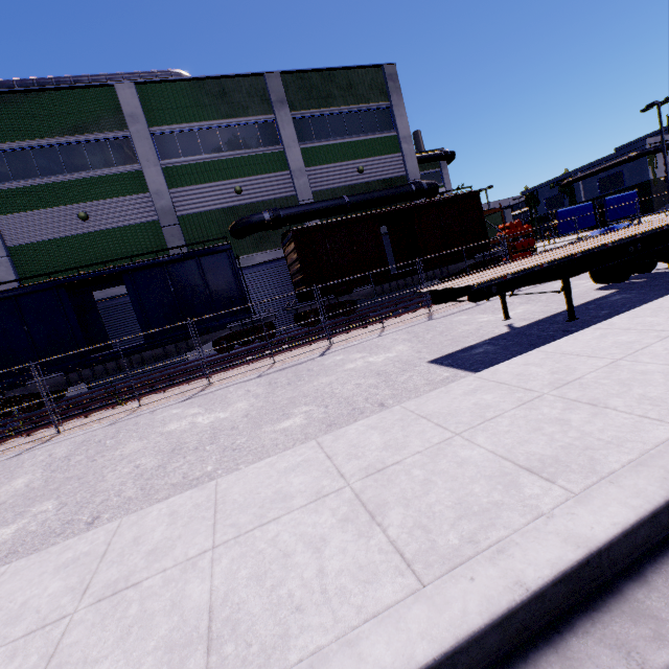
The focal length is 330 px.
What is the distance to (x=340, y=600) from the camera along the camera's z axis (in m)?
2.00

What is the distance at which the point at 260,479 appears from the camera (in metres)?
3.68

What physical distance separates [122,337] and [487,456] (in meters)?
20.2

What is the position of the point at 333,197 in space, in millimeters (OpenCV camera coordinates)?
(-34, -8842, 21516)

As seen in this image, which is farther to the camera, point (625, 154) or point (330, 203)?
point (625, 154)

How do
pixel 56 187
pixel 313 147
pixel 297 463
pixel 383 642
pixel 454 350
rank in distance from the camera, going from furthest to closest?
1. pixel 313 147
2. pixel 56 187
3. pixel 454 350
4. pixel 297 463
5. pixel 383 642

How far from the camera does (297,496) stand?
125 inches

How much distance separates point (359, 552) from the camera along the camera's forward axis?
232cm

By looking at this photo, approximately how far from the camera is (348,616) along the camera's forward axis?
1.90 meters

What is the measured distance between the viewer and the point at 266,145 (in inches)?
795

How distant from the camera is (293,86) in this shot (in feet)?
66.9

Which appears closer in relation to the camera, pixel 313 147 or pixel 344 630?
pixel 344 630

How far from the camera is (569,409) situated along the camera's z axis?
3.39 metres

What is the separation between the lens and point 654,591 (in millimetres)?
1785

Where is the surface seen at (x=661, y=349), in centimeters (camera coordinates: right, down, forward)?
(406, 19, 416)

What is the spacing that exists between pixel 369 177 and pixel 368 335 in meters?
14.7

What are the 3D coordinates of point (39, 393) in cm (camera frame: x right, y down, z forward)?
(-1170, 234, 1325)

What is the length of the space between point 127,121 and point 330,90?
1202 cm

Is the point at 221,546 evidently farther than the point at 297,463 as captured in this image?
No

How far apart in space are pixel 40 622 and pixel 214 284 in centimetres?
1335

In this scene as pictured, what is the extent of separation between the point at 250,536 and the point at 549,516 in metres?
2.24

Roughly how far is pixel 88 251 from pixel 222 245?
27.8 ft

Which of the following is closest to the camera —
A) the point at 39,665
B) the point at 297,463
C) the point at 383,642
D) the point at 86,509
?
the point at 383,642
